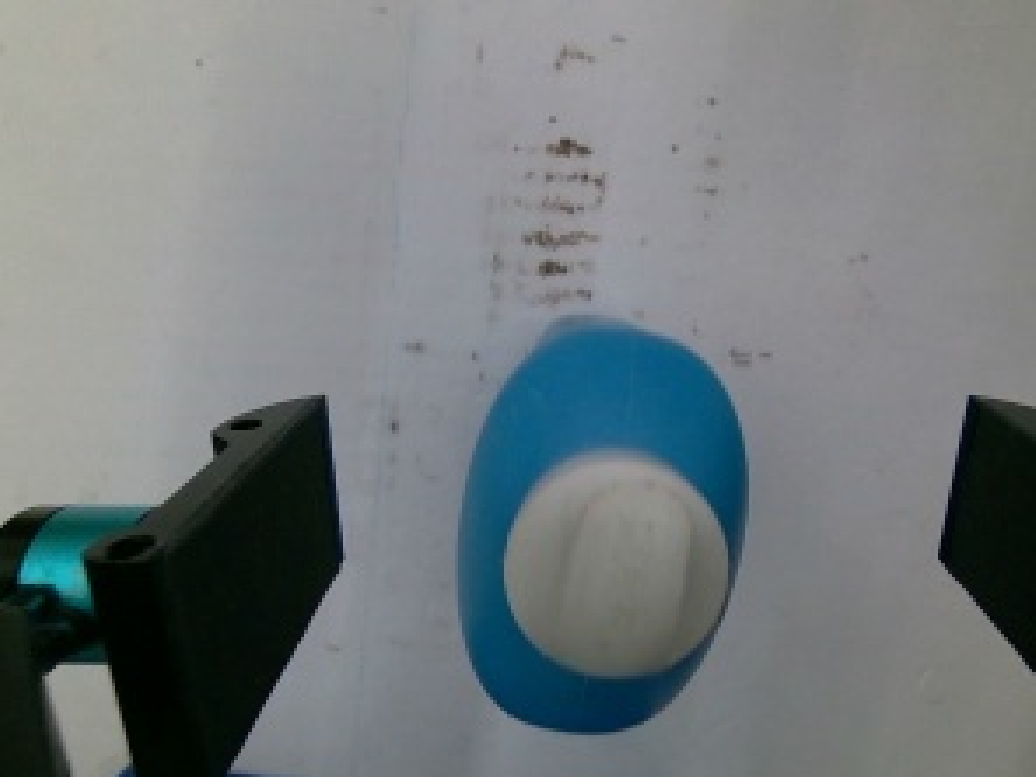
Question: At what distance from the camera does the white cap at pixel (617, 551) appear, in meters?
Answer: approximately 0.10 m

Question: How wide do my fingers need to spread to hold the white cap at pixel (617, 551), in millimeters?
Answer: approximately 32 mm

